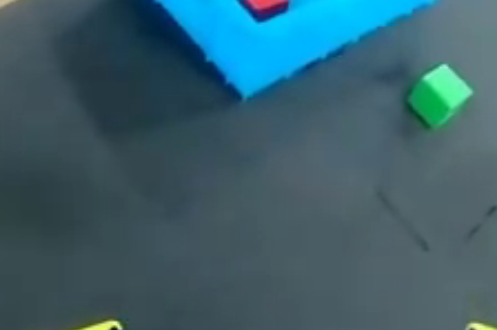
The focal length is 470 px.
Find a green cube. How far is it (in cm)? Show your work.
Pixel: (440, 94)
Edges: (418, 116), (458, 77)
Size in pixels = sqrt((458 - 418)^2 + (116 - 77)^2) = 56 px
Real size ≈ 4.0 cm
Depth = focal length * real size / size in pixels = 470 * 4.0 / 56 = 33.6 cm
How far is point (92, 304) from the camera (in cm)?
22.4
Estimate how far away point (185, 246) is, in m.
0.25
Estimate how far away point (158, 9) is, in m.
0.34
